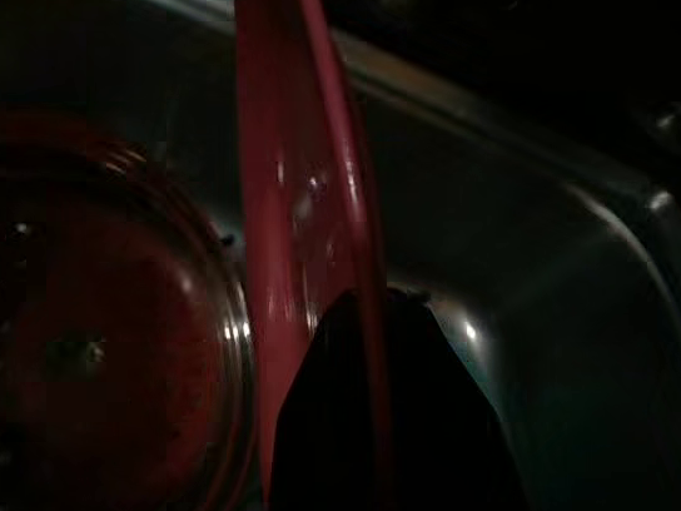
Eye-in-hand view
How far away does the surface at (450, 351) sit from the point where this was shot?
77 mm

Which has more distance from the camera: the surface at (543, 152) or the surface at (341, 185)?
The surface at (543, 152)

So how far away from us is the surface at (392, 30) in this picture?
354 mm

